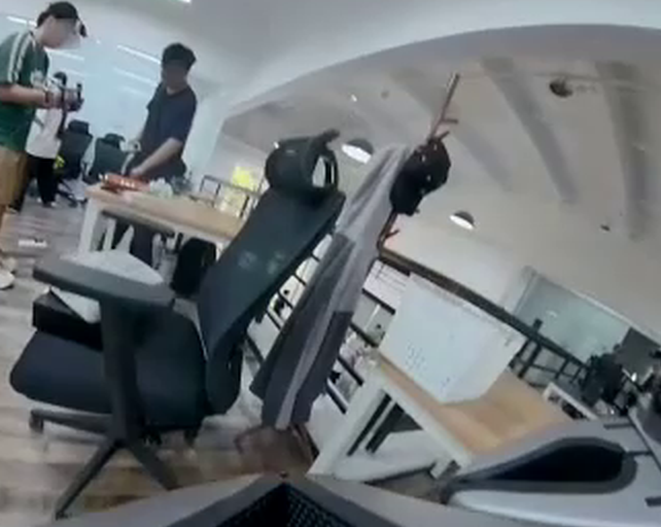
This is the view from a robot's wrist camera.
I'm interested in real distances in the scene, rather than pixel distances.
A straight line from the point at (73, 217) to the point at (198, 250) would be 214.3 cm long.
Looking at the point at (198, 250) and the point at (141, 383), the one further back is the point at (198, 250).
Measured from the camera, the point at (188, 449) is 98.3 cm away.
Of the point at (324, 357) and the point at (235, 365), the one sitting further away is the point at (324, 357).
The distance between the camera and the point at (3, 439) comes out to 55.9 cm.
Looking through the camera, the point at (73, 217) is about 300.0 cm away.
